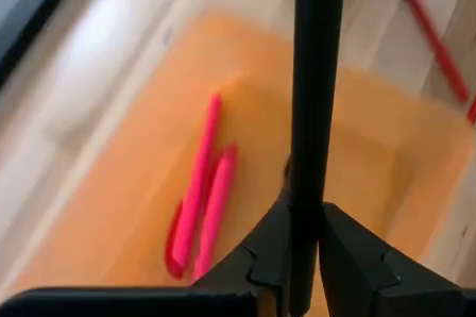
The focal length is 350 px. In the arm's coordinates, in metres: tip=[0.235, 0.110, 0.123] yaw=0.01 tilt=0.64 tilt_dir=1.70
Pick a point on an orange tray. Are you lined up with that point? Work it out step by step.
Orange tray: at (383, 136)
Spot straight below the gripper: (310, 220)
Offset right in the image ≈ 0.056 m
Offset up in the image ≈ 0.076 m
Image right, in the arm's axes = (cos(yaw), sin(yaw)) = (cos(0.01), sin(0.01)) = (1.000, 0.010)
Image up, in the arm's axes = (-sin(yaw), cos(yaw)) = (-0.010, 1.000)
Move = offset right × image right + offset up × image up = 0.056 × (1.000, 0.010) + 0.076 × (-0.010, 1.000) = (0.055, 0.077) m
Goal = tip + move = (0.235, 0.110) + (0.055, 0.077) = (0.290, 0.187) m
Length of the move = √(0.055² + 0.077²) = 0.095 m
Lined up (within 0.02 m)? 0.095 ≥ 0.02, so no
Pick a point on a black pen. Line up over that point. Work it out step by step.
Black pen: at (313, 94)
Spot straight below the gripper: (310, 220)
Offset right in the image ≈ 0.002 m
Offset up in the image ≈ 0.025 m
Image right, in the arm's axes = (cos(yaw), sin(yaw)) = (cos(0.01), sin(0.01)) = (1.000, 0.010)
Image up, in the arm's axes = (-sin(yaw), cos(yaw)) = (-0.010, 1.000)
Move = offset right × image right + offset up × image up = 0.002 × (1.000, 0.010) + 0.025 × (-0.010, 1.000) = (0.002, 0.025) m
Goal = tip + move = (0.235, 0.110) + (0.002, 0.025) = (0.237, 0.135) m
Length of the move = √(0.002² + 0.025²) = 0.025 m
Already lined up (within 0.02 m)? 0.025 ≥ 0.02, so no
